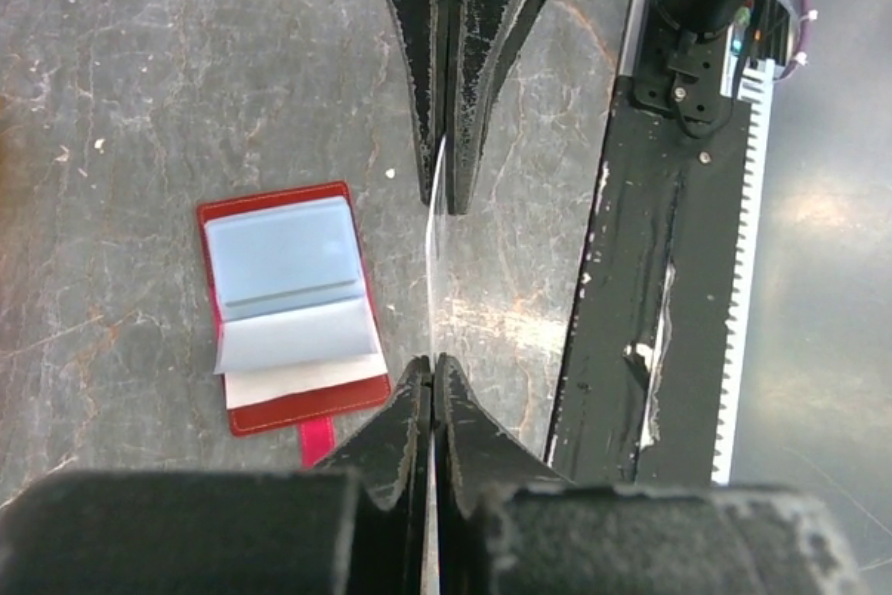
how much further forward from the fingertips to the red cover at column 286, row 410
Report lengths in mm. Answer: About 101 mm along the axis.
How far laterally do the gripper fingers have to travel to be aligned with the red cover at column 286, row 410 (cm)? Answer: Just about 9.6 cm left.
